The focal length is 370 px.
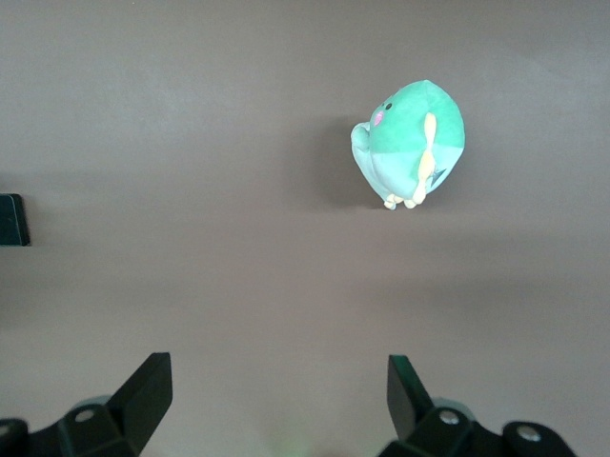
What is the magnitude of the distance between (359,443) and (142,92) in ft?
2.269

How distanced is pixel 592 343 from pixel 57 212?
90.5 centimetres

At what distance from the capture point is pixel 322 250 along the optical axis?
59.0cm

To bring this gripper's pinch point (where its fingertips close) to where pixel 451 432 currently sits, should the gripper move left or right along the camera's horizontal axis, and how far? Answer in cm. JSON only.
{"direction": "right", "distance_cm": 4.9}

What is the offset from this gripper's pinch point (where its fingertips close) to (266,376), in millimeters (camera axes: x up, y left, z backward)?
(-194, 60, -473)

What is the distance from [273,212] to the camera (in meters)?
0.580

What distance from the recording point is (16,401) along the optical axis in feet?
2.164

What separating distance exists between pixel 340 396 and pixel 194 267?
0.336 m

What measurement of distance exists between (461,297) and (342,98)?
1.210 ft

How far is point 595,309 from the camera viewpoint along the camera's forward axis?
59.9 cm

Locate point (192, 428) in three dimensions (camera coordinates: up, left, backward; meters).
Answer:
(-0.361, 0.209, -0.662)

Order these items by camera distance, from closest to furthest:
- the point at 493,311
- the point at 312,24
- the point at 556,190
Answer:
the point at 312,24, the point at 556,190, the point at 493,311

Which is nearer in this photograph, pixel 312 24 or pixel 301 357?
pixel 312 24

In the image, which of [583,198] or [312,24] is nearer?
[312,24]

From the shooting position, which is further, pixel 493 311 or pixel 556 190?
pixel 493 311

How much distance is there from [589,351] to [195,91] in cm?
76.4

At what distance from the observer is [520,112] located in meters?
0.541

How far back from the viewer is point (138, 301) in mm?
615

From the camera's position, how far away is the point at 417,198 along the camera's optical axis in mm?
414

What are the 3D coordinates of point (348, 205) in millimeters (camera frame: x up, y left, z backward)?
(39, -64, -575)

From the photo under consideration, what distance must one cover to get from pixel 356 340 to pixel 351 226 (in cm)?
19.6

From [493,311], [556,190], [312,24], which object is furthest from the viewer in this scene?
[493,311]

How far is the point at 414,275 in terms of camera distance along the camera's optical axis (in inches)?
23.40

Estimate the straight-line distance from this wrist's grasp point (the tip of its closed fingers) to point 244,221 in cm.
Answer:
43.6

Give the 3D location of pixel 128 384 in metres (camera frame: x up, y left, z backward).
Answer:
(-0.053, 0.061, -0.125)

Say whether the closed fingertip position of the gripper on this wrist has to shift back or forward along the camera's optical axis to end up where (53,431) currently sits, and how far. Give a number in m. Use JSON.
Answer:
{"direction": "back", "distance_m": 0.061}

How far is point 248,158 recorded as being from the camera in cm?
56.4
